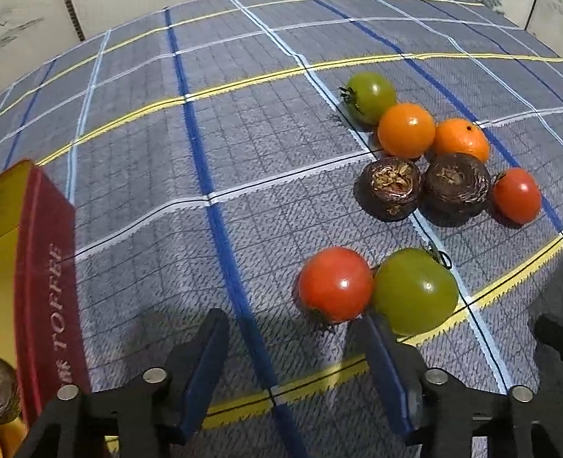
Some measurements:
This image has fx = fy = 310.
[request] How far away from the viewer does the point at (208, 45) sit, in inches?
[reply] 11.1
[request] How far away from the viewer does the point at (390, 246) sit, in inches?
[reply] 5.9
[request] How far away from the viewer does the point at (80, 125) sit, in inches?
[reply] 9.0
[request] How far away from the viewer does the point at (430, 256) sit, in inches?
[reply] 4.5
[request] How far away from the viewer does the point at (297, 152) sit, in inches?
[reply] 7.4
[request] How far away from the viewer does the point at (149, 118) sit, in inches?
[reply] 8.6
